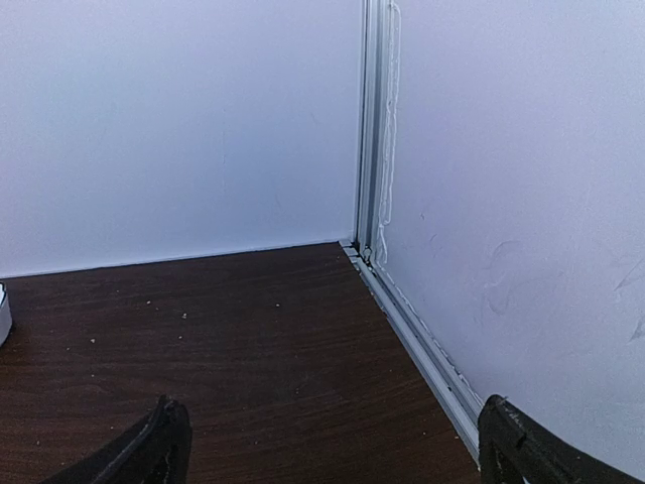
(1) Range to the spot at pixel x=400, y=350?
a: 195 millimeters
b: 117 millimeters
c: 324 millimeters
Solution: c
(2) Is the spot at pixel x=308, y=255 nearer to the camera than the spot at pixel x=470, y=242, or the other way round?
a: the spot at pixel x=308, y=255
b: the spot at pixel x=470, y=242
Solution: b
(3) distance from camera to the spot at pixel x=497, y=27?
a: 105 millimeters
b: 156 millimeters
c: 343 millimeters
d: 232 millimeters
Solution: d
